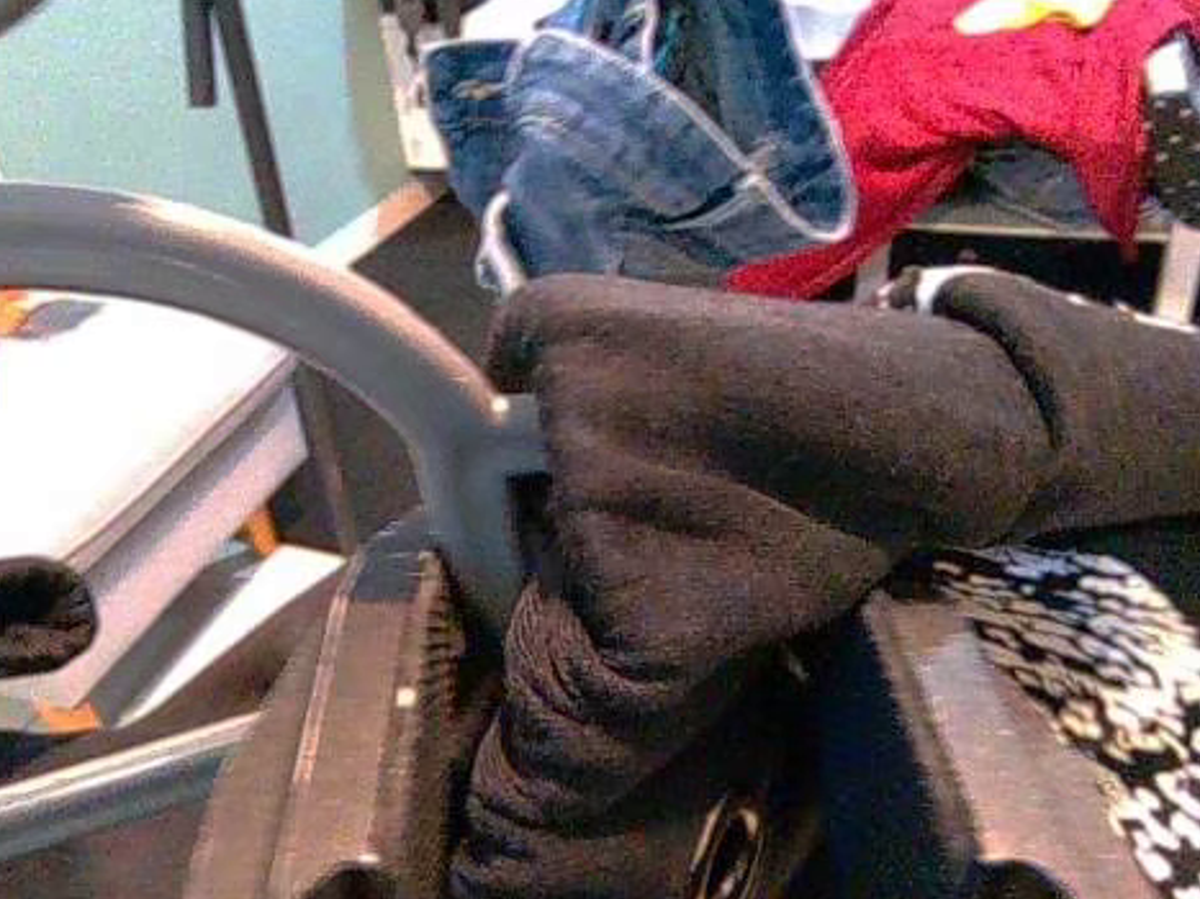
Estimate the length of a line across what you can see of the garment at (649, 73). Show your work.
True span: about 17.6 cm
Edges: (448, 151), (786, 20)
Span in the image = sqrt((786 - 448)^2 + (151 - 20)^2) = 362 px
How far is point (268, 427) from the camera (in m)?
1.133
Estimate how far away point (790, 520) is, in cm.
7.9
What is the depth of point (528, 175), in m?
0.445
